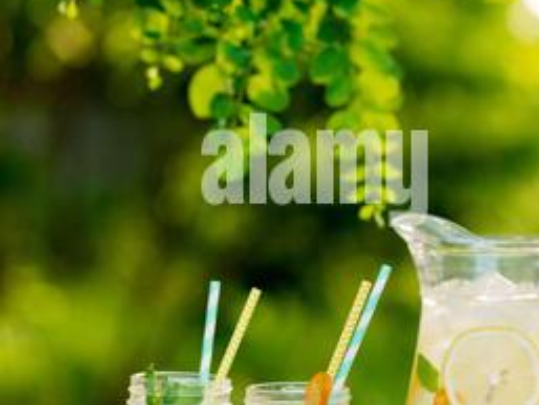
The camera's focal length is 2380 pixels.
Between the glass pitcher at column 493, row 401 and the yellow striped straw at column 349, row 328, what's the distance?
Answer:
Measured in 3D, the distance from the glass pitcher at column 493, row 401 to the yellow striped straw at column 349, row 328 is 0.4 feet.
Between point column 380, row 141 and point column 229, row 137, what's the distance?
Answer:
Measured in 3D, the distance from point column 380, row 141 to point column 229, row 137 is 0.4 feet.
What's the camera's distance to point column 227, row 36?
Answer:
From the lens, point column 227, row 36 is about 6.0 feet away.
Tell me if the glass pitcher is nearer to the camera than 3 feet. Yes or no?
Answer:
no
Are the camera and the yellow striped straw at column 349, row 328 more than 6.7 feet apart? Yes or no?
Answer:
no
What's the camera depth reading for point column 214, row 49?
Answer:
The image puts point column 214, row 49 at a depth of 6.1 feet.
Estimate the distance from the camera to point column 229, row 137.
Answer:
As far as I can tell, point column 229, row 137 is 6.0 feet from the camera.
Point column 380, row 141 is how far from the camera?
Answer:
Point column 380, row 141 has a depth from the camera of 6.0 feet.
